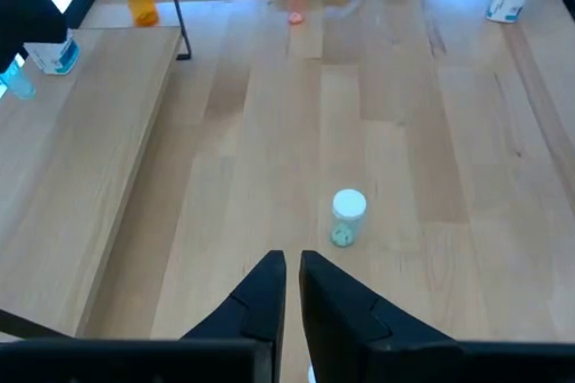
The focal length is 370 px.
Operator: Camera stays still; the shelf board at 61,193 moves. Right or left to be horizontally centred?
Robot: Right.
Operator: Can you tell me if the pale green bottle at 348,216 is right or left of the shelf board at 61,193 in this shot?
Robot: Right.
